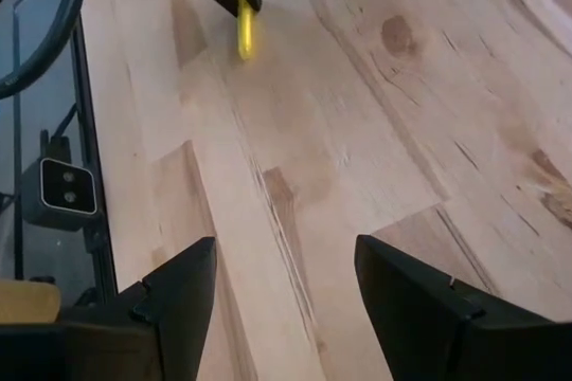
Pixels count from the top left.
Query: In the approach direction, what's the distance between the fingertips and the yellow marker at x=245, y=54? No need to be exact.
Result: Close to 18 cm.
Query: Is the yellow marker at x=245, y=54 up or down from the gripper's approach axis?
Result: Move up.
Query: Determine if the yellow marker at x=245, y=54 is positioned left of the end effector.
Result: Yes.
